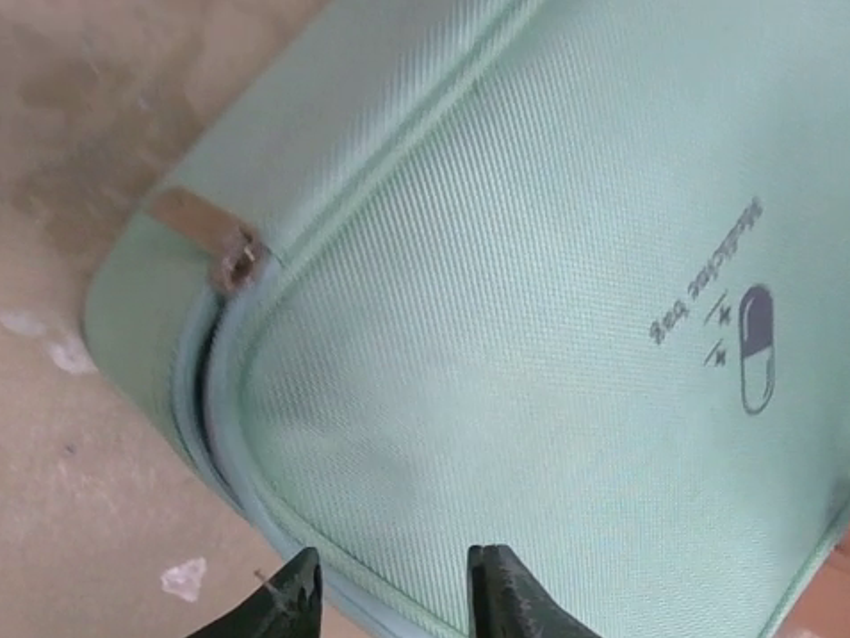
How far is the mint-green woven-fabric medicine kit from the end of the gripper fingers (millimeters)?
85 mm

